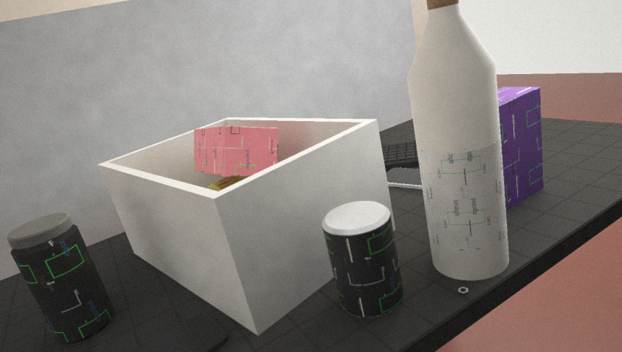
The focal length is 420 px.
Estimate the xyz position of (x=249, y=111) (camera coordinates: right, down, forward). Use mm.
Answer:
(-148, -153, 1007)

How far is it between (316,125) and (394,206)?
0.191 meters

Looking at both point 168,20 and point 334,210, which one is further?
point 168,20

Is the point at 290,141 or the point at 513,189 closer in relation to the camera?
the point at 513,189

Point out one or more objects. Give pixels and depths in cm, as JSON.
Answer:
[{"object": "box", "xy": [235, 149], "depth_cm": 58.1}, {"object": "bottle", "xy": [459, 146], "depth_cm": 42.6}, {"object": "jar", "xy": [61, 276], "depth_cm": 50.4}, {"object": "can", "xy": [364, 258], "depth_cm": 42.8}]

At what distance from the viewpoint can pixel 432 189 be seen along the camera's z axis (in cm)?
46.5

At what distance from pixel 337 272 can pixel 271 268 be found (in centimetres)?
7.7

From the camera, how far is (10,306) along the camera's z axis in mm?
663

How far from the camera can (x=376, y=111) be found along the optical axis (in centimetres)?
119.6

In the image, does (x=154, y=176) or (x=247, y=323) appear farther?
(x=154, y=176)

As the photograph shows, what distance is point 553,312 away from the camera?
58.34 inches

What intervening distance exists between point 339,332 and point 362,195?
0.188 metres

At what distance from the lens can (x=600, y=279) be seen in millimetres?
1583

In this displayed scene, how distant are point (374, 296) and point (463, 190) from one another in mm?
145

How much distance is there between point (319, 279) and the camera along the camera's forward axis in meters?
0.528

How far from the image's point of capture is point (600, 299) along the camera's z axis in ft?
4.883

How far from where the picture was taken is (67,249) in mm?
507

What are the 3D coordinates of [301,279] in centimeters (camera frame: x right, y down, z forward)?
(-1.2, 12.4, 50.7)
